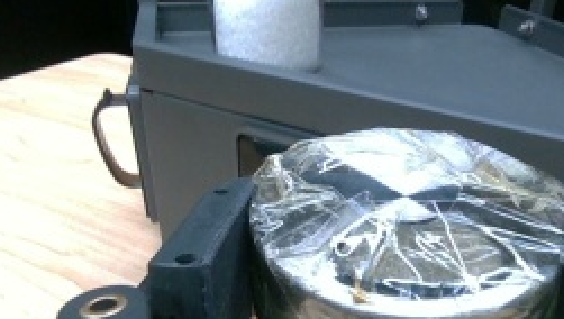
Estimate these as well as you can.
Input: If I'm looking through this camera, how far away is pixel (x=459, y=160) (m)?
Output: 0.090
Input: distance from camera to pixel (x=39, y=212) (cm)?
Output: 34.6
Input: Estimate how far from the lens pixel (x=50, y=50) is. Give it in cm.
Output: 142.9
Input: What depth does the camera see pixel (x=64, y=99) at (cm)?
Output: 53.3
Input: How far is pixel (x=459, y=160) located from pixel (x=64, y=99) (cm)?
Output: 51.2
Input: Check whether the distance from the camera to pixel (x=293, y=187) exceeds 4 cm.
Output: Yes.
